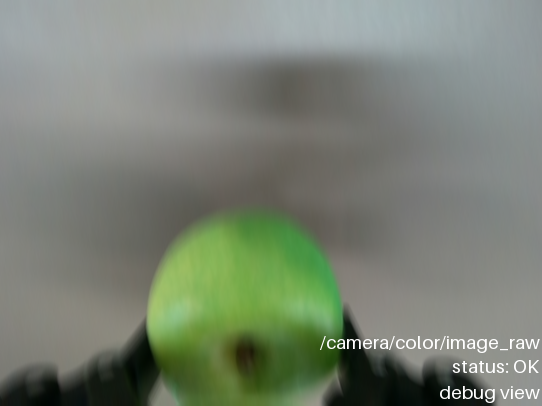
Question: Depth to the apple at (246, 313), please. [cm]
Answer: 10.5cm.

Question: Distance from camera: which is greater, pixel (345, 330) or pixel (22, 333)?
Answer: Pixel (22, 333).

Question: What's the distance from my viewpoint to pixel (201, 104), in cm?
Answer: 21.3cm.

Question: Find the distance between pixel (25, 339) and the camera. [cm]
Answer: 34.2cm.

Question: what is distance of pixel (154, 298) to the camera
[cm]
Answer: 11.7cm.

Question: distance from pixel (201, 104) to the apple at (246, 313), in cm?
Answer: 15.2cm.

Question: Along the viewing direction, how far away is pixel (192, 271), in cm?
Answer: 11.2cm.

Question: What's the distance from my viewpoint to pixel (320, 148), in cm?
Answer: 21.3cm.

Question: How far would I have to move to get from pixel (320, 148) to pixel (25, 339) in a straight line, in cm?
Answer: 36.5cm.

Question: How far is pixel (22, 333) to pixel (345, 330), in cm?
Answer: 36.6cm.

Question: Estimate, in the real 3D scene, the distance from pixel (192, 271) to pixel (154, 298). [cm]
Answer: 1.9cm.

